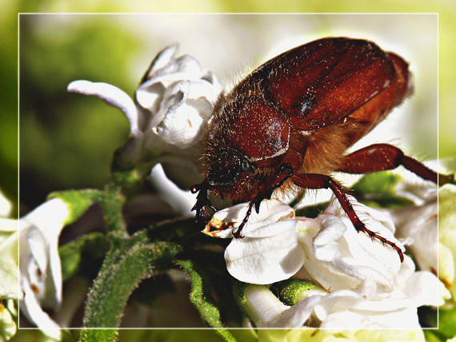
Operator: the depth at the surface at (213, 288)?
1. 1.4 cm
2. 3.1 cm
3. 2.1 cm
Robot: 2
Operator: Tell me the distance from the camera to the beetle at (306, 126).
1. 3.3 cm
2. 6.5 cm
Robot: 1
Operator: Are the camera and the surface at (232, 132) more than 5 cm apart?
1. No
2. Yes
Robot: 1
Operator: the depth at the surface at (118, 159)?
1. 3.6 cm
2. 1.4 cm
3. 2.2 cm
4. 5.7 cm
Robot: 1
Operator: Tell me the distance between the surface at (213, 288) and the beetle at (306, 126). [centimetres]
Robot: 0.8 cm
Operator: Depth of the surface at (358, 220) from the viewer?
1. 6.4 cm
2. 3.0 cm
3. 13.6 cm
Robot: 2
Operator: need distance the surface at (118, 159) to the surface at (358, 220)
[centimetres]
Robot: 1.2 cm
